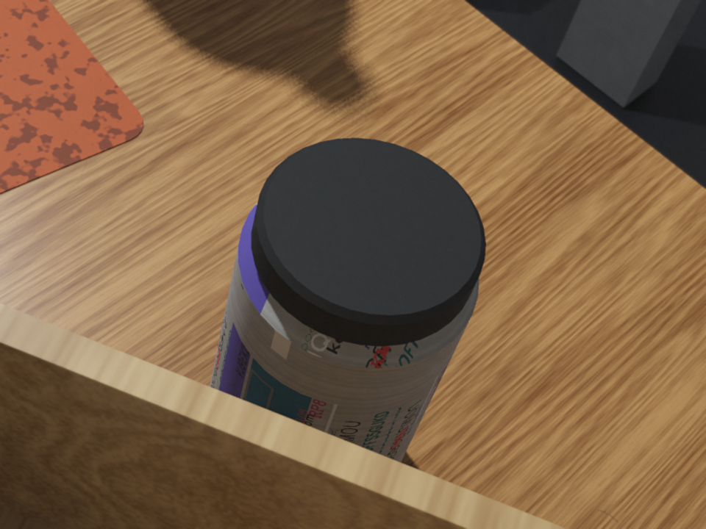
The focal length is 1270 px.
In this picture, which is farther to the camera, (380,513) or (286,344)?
(286,344)

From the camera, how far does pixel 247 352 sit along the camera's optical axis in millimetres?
383

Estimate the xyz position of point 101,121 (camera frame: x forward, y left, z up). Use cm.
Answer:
(55.4, 11.0, 6.3)

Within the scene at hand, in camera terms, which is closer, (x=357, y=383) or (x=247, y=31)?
(x=357, y=383)

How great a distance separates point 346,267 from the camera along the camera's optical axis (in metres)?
0.354

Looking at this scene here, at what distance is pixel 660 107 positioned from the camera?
1.902 m

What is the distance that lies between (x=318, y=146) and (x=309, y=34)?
0.807ft

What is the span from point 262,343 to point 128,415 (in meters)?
0.122

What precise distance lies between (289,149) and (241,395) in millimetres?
191

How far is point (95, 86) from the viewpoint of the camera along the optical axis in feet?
1.855

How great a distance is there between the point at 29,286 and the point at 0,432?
0.754ft

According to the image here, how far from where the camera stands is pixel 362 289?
13.81 inches

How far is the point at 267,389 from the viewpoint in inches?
15.15

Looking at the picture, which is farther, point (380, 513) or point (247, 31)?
point (247, 31)

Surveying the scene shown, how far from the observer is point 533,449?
1.638 feet

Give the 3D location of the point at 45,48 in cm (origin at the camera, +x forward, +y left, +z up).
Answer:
(57.3, 13.9, 9.8)

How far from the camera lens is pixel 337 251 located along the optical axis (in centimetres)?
35.7
